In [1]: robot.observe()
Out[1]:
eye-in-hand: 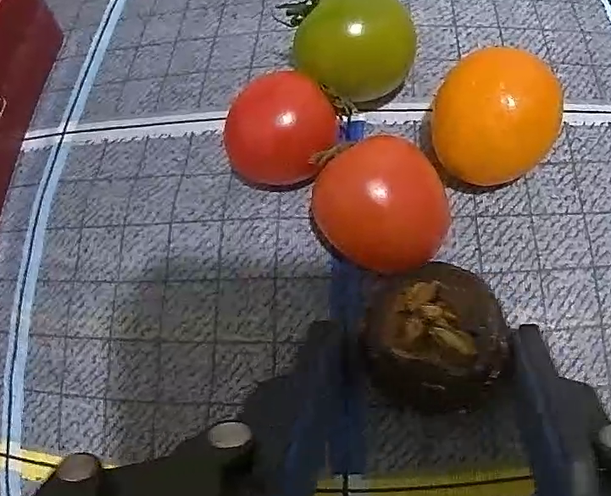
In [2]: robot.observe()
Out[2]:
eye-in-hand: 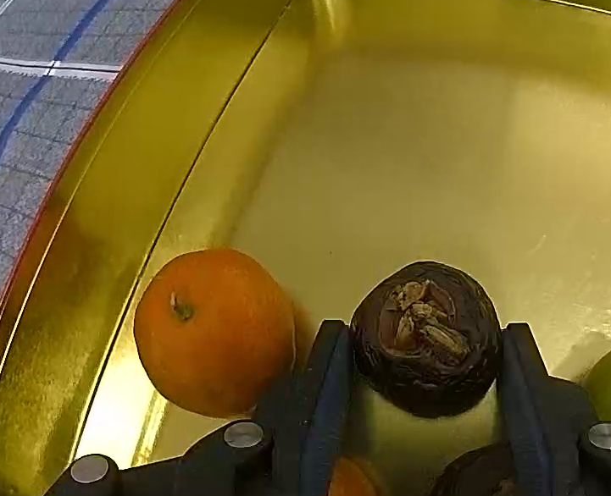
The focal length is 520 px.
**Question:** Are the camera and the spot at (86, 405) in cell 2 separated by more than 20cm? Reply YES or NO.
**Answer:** NO

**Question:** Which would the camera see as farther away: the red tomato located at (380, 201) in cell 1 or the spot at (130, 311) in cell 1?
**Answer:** the spot at (130, 311) in cell 1

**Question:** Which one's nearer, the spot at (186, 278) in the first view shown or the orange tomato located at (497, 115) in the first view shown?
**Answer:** the orange tomato located at (497, 115) in the first view shown

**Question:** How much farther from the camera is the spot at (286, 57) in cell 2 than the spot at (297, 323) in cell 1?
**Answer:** 4.6cm

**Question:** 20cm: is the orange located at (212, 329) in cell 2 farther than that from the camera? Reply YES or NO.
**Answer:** NO

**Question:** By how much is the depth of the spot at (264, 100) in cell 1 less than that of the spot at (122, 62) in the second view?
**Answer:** 7.9cm

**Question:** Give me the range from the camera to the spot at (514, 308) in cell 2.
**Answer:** 12.7cm

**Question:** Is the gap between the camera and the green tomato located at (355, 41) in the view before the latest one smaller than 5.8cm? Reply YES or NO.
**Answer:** NO

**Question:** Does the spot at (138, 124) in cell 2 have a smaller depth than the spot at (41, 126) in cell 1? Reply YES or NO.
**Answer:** YES

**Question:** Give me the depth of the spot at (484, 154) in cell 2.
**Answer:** 14.7cm

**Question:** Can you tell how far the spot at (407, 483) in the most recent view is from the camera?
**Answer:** 11.8cm

